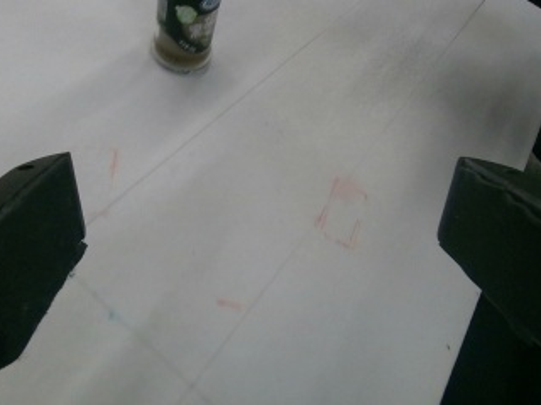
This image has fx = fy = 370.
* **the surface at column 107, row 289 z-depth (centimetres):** 17
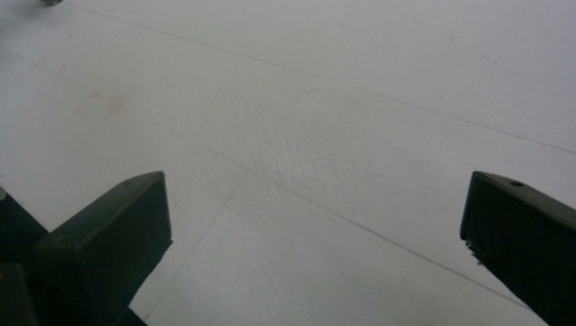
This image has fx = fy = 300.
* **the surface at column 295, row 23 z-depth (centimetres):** 27
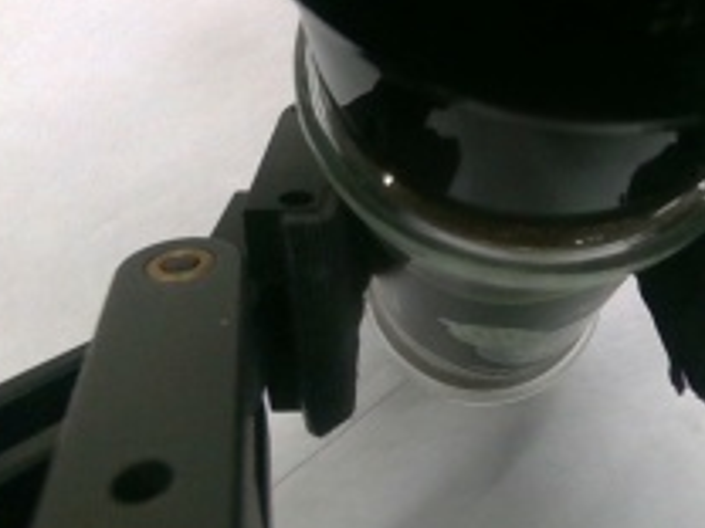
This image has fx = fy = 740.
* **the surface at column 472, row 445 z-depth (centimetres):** 15
